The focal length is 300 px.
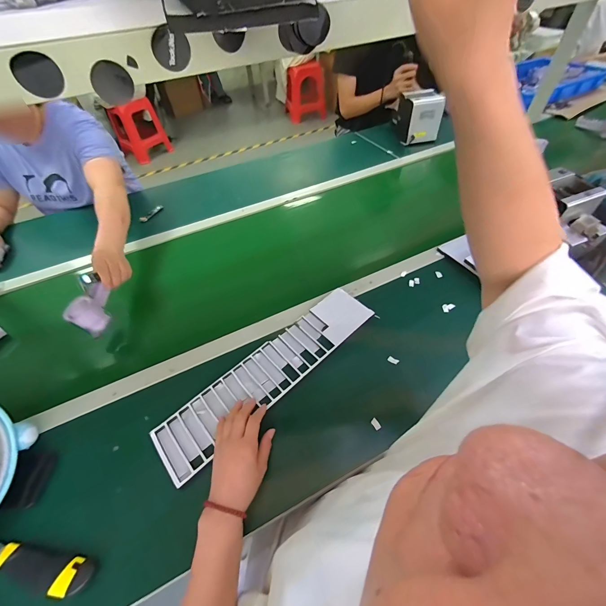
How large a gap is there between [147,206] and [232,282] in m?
0.639

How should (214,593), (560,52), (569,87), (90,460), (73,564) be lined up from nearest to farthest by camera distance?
(214,593) < (73,564) < (90,460) < (560,52) < (569,87)

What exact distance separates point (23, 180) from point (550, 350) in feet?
4.494

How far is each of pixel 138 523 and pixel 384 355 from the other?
19.18 inches

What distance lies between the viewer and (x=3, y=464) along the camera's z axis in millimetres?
461

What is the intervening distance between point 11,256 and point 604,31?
285.3cm

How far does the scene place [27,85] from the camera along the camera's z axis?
26.8 cm

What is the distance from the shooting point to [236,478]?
16.37 inches

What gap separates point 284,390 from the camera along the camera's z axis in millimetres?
543

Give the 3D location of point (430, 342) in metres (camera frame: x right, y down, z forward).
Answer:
(0.260, 0.081, 0.604)

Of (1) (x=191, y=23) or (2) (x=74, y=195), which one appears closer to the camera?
(1) (x=191, y=23)

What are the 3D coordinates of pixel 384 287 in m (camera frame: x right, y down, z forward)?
(0.194, -0.037, 0.707)

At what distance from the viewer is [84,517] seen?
0.444 m

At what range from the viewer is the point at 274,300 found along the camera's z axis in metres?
0.844

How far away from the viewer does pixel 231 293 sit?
821 millimetres

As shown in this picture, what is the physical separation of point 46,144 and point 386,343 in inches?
44.24

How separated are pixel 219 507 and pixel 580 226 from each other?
0.898 m

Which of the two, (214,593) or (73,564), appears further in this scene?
(73,564)

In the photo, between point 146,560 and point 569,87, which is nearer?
point 146,560

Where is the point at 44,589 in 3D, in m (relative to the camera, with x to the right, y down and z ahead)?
(-0.341, 0.379, 0.392)

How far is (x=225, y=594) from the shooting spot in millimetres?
354

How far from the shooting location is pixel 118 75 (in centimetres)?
28.9

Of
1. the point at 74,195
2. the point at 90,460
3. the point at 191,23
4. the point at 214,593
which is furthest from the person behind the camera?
the point at 74,195
